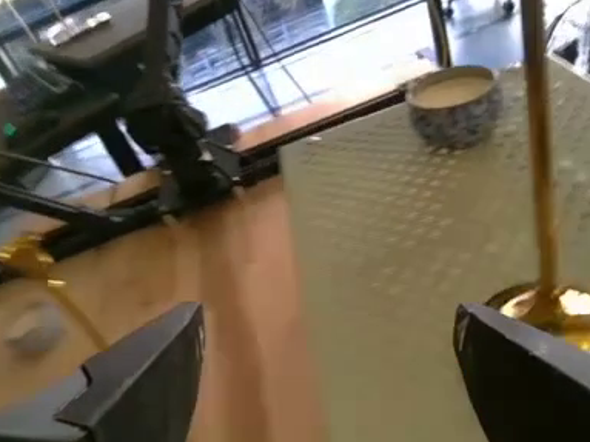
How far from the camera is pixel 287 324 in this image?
1.581 feet

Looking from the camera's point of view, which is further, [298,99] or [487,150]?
[298,99]

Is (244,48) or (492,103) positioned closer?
(492,103)

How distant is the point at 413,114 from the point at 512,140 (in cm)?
6.6

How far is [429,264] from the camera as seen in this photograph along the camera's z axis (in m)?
0.267

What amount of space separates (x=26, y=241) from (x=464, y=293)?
1.028ft

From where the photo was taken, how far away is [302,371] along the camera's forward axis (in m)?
0.431

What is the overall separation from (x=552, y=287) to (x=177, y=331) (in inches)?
6.15

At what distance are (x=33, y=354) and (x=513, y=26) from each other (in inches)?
120.19

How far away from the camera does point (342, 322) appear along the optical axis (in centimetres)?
25.6

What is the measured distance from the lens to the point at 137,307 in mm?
582

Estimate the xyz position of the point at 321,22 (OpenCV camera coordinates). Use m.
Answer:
(0.183, -1.380, 3.505)

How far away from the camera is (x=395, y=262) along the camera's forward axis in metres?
0.277

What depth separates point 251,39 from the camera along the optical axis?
3509mm

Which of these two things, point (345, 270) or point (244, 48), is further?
point (244, 48)

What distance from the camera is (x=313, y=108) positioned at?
32.62 inches

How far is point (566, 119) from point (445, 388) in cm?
21.1

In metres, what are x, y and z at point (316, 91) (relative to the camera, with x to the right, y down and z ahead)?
(0.131, -0.777, 3.033)

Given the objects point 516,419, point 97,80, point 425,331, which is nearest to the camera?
point 516,419

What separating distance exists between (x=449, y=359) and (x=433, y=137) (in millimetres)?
174

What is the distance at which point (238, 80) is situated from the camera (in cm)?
359.7

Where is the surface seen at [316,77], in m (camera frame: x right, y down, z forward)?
(0.138, -0.908, 3.198)

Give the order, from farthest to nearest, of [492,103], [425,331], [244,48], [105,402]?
[244,48] > [492,103] > [425,331] > [105,402]
